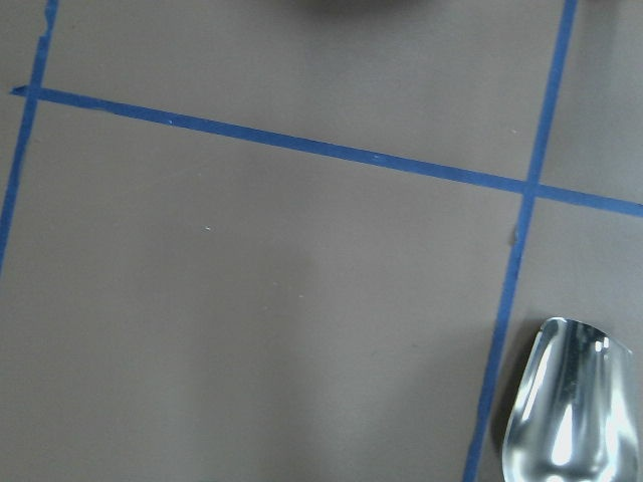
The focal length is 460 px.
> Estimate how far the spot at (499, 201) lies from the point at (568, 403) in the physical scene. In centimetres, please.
16.0 cm
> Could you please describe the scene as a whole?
A plain grey surface is divided by straight blue lines that cross one another, and much of it is empty. A shiny silver object with a rounded shape lies at the lower right. Part of a dark object is visible at the top edge.
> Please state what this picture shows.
The picture shows a grey surface marked with blue lines, with a shiny, curved metallic object resting on it.
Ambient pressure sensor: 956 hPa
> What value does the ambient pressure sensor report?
The ambient pressure sensor reports 956 hPa.
